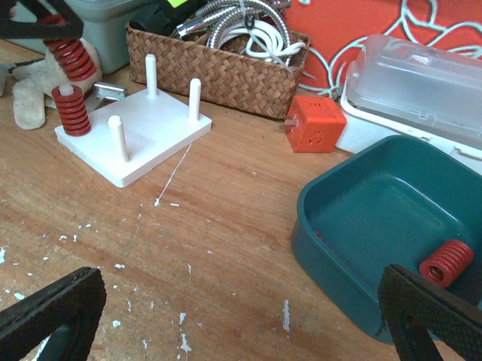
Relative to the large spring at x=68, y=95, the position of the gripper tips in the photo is lower.
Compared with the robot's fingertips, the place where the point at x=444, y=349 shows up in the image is lower.
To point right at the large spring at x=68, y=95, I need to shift 18.9 cm to the left and 1.2 cm up.
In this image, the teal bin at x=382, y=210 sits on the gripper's right.
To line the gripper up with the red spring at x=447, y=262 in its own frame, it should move 20.4 cm to the right and 13.1 cm down.
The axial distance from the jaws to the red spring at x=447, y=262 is 15.2 cm.
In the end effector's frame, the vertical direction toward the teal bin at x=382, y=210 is down.
